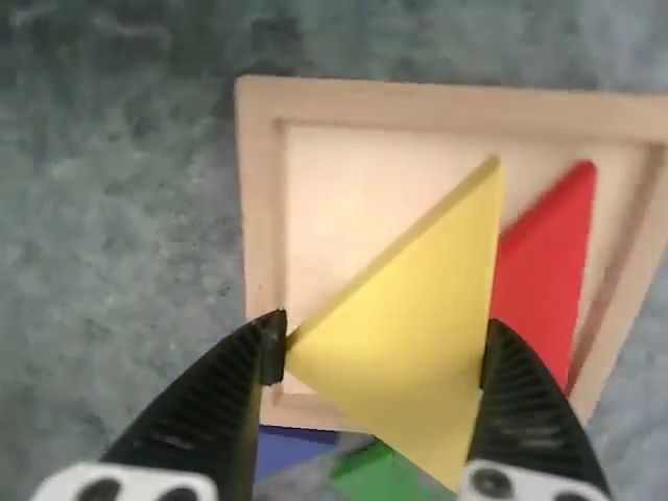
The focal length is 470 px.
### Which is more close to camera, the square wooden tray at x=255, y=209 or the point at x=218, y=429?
point at x=218, y=429

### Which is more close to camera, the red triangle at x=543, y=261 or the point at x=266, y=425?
red triangle at x=543, y=261

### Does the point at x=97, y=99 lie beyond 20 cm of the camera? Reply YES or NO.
NO

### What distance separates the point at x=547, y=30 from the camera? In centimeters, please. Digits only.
12.9

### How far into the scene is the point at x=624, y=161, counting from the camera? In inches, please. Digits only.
5.5

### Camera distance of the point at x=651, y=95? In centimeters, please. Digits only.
13.7

